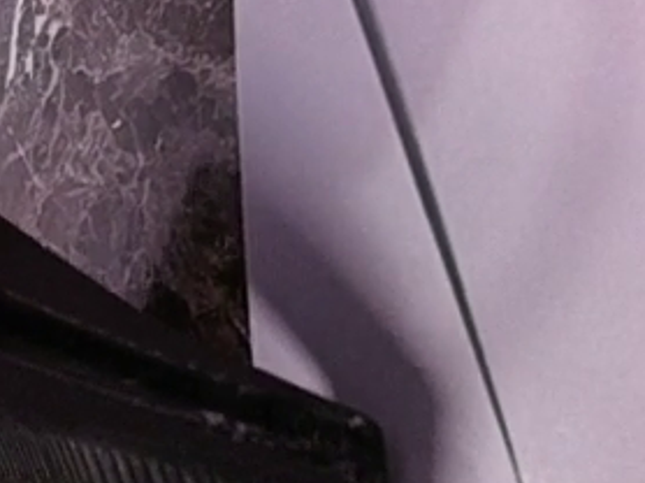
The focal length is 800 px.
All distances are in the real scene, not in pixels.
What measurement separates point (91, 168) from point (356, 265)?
0.08 meters

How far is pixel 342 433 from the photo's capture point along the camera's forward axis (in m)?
0.09

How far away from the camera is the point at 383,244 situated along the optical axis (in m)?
0.10

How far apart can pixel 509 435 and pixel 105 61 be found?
0.11 metres

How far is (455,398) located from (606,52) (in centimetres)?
4.3

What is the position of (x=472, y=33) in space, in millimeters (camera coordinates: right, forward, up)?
(17, 88, 24)

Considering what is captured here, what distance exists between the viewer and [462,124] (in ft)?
0.29

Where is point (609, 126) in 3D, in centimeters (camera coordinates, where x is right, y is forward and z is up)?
(2.8, 7.5, 1.2)

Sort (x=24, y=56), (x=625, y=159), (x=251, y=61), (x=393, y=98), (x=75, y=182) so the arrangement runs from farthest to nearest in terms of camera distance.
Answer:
(x=24, y=56)
(x=75, y=182)
(x=251, y=61)
(x=393, y=98)
(x=625, y=159)

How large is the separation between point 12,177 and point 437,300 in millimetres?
144

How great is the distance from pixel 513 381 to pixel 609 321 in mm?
14

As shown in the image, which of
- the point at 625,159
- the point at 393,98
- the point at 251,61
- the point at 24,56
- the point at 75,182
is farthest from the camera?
the point at 24,56

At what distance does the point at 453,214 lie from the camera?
90 mm

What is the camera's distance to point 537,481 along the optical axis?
83 mm

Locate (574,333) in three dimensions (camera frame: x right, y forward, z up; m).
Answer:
(0.026, 0.079, -0.009)

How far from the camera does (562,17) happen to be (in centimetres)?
7.8

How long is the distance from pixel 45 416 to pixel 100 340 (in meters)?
0.02

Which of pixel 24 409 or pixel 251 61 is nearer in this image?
pixel 24 409

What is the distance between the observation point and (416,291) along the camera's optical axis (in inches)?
3.75

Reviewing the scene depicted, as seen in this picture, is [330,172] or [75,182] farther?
[75,182]

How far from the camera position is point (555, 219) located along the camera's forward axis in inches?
3.16

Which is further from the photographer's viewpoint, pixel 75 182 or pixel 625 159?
pixel 75 182

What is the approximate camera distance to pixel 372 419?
0.10 metres
